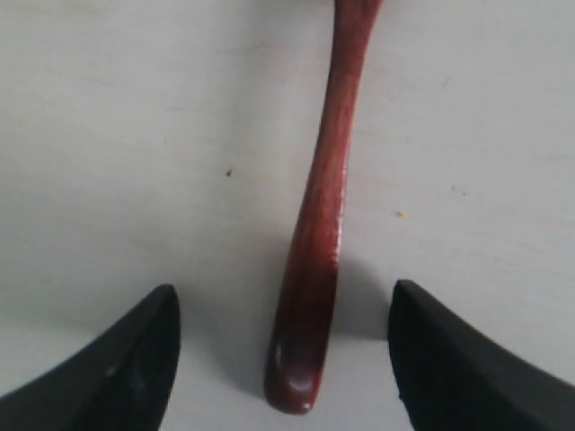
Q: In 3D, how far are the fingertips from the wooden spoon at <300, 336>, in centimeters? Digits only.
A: 0.7
